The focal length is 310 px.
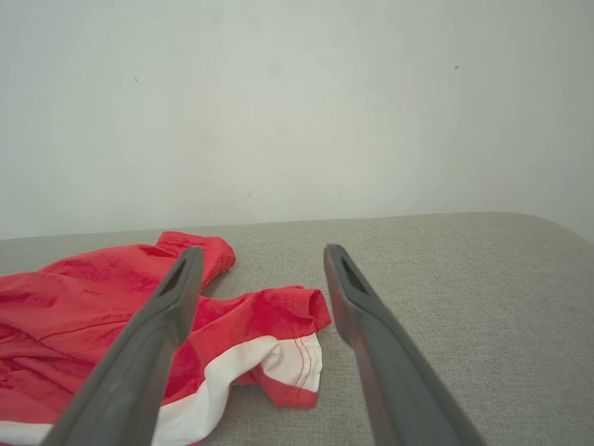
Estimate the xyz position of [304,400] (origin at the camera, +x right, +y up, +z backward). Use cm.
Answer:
(0.5, -11.7, -20.0)

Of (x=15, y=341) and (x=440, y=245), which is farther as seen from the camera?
(x=440, y=245)

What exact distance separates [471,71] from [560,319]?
423 mm

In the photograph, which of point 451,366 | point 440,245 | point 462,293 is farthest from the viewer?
point 440,245

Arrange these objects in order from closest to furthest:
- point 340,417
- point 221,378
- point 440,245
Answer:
point 221,378, point 340,417, point 440,245

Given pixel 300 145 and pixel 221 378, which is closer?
pixel 221 378

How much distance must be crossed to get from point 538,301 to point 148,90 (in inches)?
25.42

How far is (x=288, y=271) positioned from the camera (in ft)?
1.104

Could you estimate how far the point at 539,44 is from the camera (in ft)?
1.632

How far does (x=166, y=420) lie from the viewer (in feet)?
0.597

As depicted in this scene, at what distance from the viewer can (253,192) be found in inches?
24.35

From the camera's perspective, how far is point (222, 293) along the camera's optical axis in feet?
1.001

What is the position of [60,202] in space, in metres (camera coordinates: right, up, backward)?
(-0.542, 0.047, -0.648)

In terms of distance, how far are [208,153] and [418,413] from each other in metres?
0.593

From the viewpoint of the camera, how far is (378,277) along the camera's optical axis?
32.0 cm

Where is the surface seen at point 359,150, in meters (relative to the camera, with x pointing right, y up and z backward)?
(0.114, 0.134, -0.575)

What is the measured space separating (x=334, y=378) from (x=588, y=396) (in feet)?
0.547

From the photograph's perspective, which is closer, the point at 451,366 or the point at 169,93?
the point at 451,366

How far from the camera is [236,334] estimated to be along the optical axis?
18.7 centimetres

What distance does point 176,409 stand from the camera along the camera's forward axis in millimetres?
184

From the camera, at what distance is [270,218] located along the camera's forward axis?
2.096 ft

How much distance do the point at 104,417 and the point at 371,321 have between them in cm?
6.0

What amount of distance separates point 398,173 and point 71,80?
0.655 m
